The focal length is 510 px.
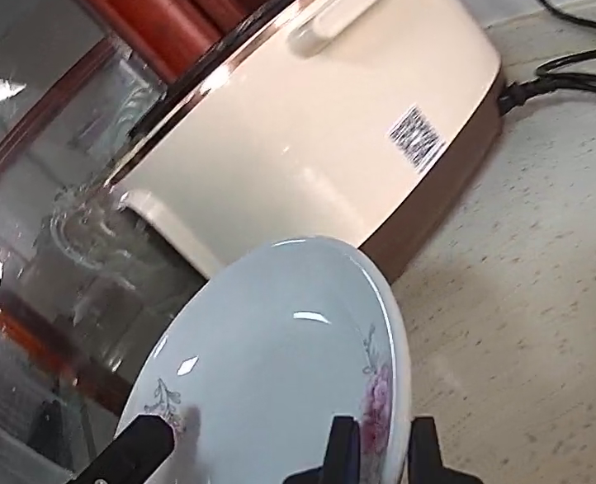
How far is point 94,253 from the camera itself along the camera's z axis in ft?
1.725

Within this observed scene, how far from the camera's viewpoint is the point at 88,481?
139 millimetres

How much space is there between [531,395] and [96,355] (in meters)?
0.468

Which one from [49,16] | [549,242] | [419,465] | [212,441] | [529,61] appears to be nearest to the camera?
[419,465]

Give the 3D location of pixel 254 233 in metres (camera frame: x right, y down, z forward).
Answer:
(-0.023, -0.005, 0.269)

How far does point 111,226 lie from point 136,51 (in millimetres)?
190

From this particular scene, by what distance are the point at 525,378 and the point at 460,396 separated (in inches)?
1.27

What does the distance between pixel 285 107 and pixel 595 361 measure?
0.599ft

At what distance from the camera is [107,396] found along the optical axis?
1.680 feet

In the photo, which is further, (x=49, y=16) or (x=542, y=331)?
(x=49, y=16)

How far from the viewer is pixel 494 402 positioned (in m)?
0.192

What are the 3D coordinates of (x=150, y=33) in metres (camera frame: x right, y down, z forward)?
(-0.163, -0.223, 0.494)

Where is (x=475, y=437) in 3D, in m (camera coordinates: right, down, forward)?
(0.071, 0.080, 0.186)

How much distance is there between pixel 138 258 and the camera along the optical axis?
557 mm

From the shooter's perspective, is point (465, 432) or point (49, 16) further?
point (49, 16)

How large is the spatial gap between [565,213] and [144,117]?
24.8 centimetres

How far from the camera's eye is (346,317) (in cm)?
16.0

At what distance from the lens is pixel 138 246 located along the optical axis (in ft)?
1.829

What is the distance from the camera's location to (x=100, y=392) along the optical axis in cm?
50.7

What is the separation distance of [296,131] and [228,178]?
41 mm

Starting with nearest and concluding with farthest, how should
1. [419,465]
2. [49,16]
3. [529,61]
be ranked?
1. [419,465]
2. [529,61]
3. [49,16]

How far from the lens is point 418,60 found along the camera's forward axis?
0.269 metres

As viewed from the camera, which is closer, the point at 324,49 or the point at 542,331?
the point at 542,331
